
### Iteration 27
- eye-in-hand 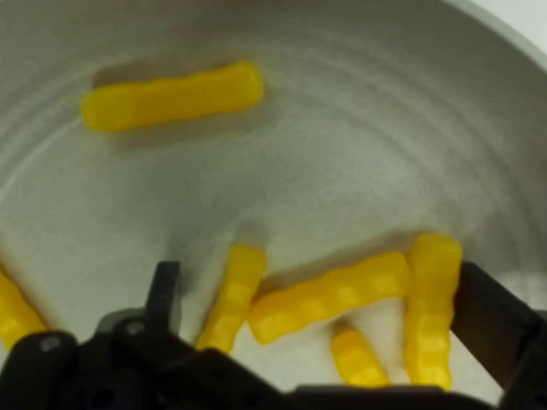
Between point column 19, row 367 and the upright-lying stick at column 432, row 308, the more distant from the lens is the upright-lying stick at column 432, row 308.
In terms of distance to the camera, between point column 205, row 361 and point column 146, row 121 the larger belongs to point column 146, row 121.

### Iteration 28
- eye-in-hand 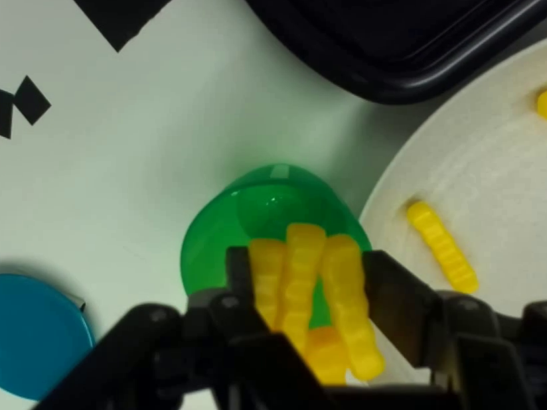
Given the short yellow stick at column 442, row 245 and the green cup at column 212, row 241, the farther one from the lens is the short yellow stick.
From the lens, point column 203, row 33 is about 245 mm away.
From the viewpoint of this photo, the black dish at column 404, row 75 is 219 mm away.
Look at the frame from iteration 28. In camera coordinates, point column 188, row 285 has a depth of 204 mm.
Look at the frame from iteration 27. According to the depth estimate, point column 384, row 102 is 150 mm from the camera.

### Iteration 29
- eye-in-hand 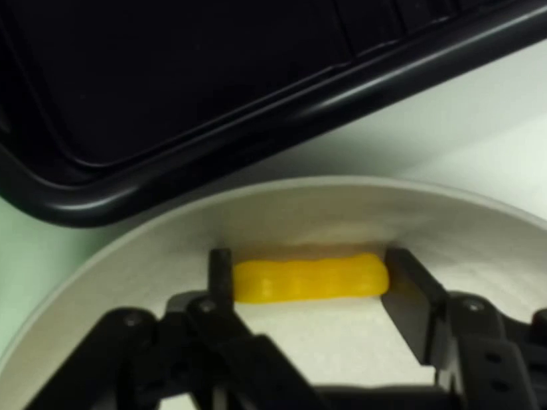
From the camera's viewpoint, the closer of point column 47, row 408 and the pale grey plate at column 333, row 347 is point column 47, row 408.
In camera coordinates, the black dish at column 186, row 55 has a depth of 166 mm.

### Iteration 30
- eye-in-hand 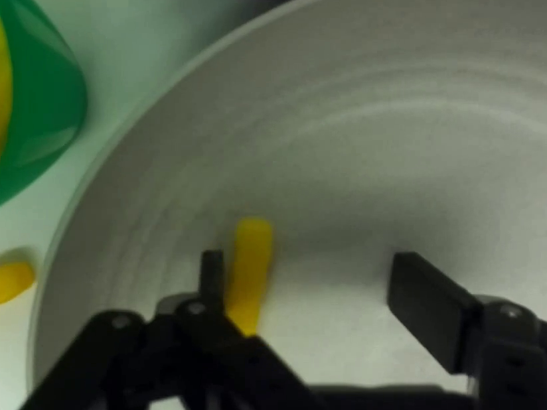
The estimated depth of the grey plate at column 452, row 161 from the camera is 172 mm.
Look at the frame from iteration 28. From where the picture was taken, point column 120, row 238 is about 284 mm away.
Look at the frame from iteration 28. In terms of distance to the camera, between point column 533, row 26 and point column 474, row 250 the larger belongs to point column 474, row 250.
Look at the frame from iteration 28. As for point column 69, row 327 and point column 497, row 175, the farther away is point column 69, row 327.
